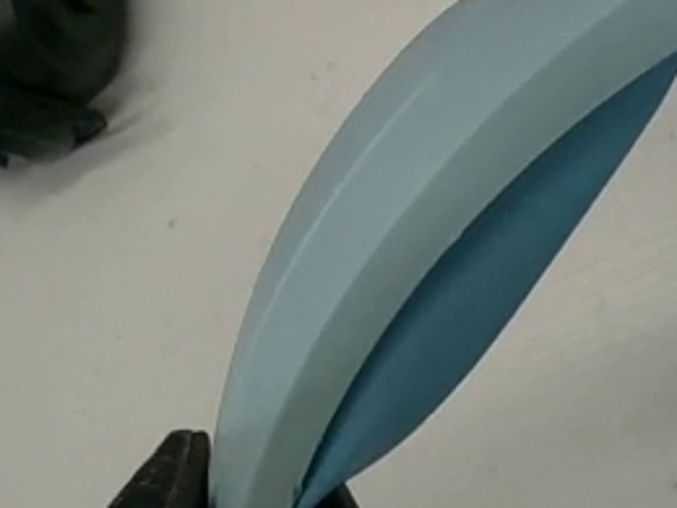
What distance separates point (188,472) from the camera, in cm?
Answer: 12.1 centimeters
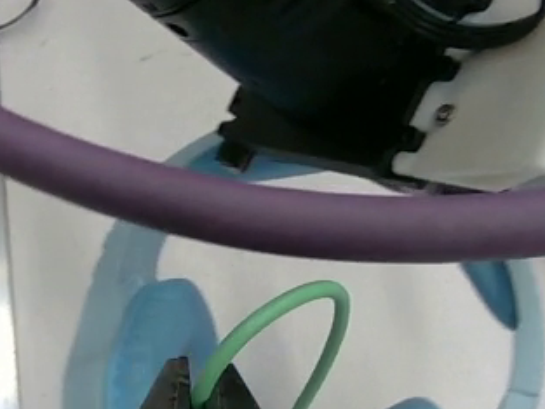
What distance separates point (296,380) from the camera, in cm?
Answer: 46.6 centimeters
